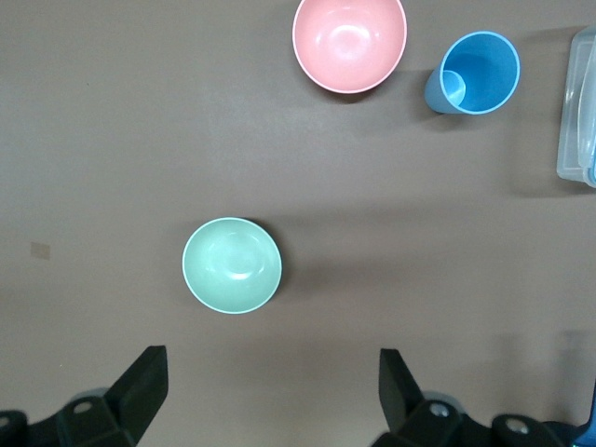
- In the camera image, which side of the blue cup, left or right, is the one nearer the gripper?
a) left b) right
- a) left
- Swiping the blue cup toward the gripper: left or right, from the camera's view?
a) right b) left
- b) left
